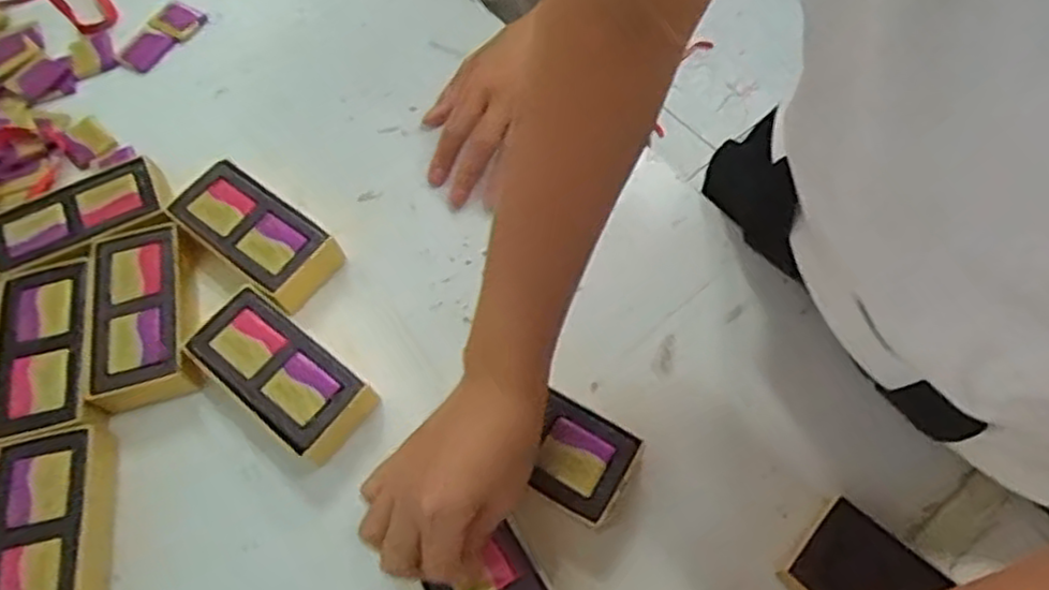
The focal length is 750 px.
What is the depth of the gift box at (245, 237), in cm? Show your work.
Opposite edges: (195, 180), (324, 284)
Real size ≈ 11.4 cm
Size in pixels = √((324 − 195)² + (284 − 180)²) = 166 px
Depth = focal length × real size / size in pixels = 750 × 11.4 / 166 = 51.5 cm
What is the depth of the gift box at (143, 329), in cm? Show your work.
Opposite edges: (128, 233), (145, 406)
Real size ≈ 11.3 cm
Size in pixels = √((145 − 128)² + (406 − 233)²) = 174 px
Depth = focal length × real size / size in pixels = 750 × 11.3 / 174 = 48.7 cm
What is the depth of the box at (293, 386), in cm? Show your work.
Opposite edges: (212, 315), (350, 436)
Real size ≈ 11.4 cm
Size in pixels = √((350 − 212)² + (436 − 315)²) = 184 px
Depth = focal length × real size / size in pixels = 750 × 11.4 / 184 = 46.5 cm
